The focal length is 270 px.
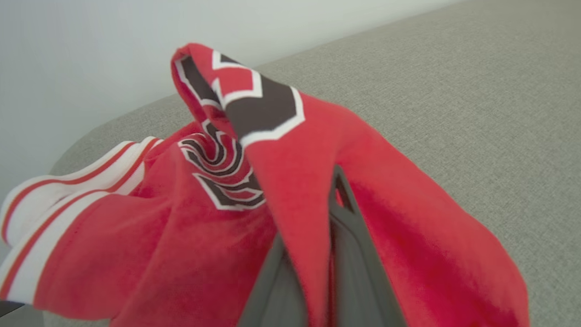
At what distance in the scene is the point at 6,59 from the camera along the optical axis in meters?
0.27

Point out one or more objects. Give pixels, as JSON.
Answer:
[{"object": "clothing", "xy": [308, 148]}]

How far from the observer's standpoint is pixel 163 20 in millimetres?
306

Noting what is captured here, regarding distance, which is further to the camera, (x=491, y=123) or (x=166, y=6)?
(x=166, y=6)

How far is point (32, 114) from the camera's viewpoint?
1.047 feet

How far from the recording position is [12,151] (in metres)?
0.34

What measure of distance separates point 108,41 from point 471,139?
0.37 meters

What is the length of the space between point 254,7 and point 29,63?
0.24 m

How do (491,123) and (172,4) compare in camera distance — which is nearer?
(491,123)

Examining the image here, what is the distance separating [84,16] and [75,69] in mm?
64

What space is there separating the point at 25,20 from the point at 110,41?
70mm

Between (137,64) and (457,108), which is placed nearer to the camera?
(457,108)

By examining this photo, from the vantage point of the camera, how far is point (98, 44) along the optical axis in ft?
0.97

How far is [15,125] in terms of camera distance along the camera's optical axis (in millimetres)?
320

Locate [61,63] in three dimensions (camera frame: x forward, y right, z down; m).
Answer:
(0.292, -0.241, -0.105)

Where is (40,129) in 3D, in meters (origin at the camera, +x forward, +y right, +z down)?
(0.338, -0.303, -0.042)

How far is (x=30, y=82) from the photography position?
0.29m

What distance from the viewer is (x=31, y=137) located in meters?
0.34
